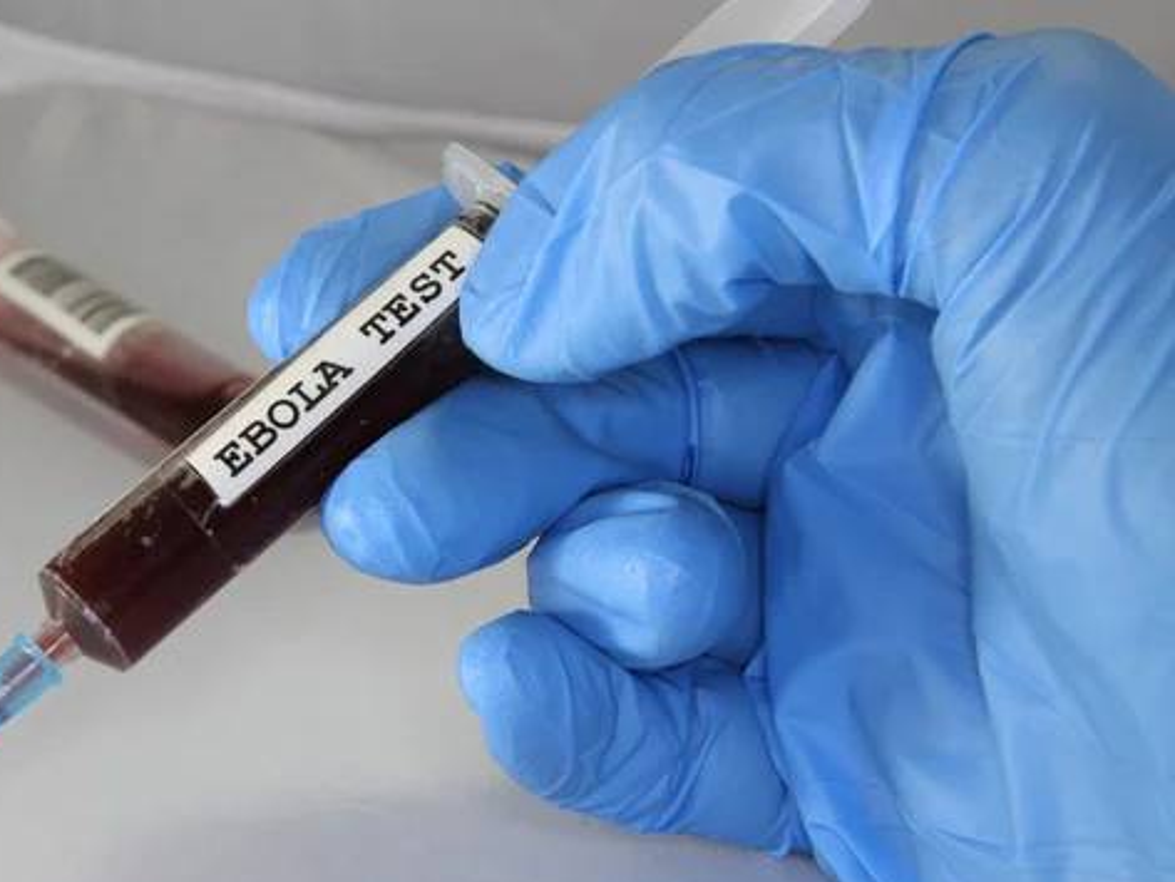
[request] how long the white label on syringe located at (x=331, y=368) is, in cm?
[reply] 3.6
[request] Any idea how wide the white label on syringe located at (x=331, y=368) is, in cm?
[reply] 0.7
